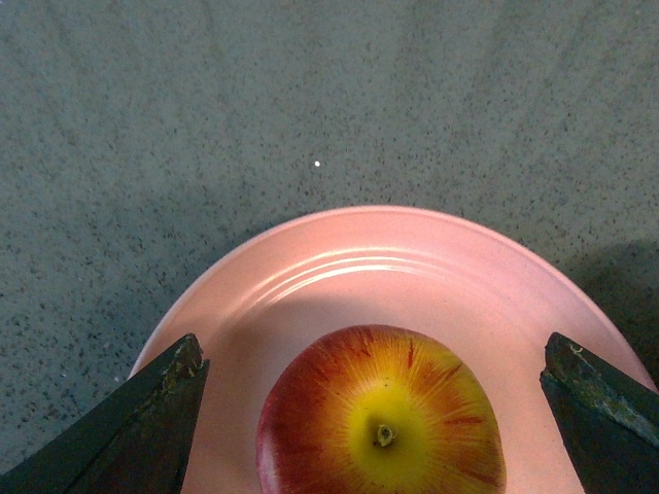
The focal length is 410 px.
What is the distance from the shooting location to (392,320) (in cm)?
18.8

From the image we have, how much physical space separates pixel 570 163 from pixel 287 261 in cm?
19.8

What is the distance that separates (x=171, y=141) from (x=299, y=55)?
0.119 meters

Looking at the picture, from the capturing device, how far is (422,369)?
0.375 feet

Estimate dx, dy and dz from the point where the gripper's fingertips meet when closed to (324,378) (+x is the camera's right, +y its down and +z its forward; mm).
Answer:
(-10, 14, 13)

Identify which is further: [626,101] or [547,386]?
[626,101]

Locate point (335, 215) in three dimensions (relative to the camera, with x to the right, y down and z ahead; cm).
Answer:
(0.3, -1.7, 18.9)

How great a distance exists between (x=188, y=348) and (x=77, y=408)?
0.116 meters

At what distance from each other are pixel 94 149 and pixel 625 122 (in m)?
0.350

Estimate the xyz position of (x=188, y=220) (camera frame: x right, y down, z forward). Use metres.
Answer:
(-0.076, -0.017, 0.221)

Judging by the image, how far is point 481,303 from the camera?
0.189 metres

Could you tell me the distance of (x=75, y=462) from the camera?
0.063 m

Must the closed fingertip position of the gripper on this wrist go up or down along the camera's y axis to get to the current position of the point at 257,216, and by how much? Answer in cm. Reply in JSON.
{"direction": "up", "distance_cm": 4.1}

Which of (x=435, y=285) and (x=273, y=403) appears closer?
(x=273, y=403)

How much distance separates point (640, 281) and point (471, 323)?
0.347 feet

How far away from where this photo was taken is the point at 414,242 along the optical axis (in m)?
0.194

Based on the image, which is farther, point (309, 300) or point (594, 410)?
point (309, 300)

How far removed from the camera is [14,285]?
197mm

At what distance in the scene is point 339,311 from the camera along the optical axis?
0.187 metres

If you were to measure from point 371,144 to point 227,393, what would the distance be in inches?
6.67

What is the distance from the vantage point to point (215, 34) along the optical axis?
1.015 ft

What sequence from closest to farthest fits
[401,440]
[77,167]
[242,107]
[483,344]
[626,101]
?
[401,440] → [483,344] → [77,167] → [242,107] → [626,101]

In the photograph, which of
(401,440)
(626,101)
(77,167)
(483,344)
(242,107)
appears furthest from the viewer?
(626,101)

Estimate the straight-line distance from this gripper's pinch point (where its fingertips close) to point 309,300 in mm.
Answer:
87

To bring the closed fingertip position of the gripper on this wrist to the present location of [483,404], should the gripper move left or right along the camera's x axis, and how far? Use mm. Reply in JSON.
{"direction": "right", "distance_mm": 33}

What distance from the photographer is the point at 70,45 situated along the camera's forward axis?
0.294 m

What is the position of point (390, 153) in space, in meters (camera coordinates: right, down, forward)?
(0.038, -0.061, 0.254)
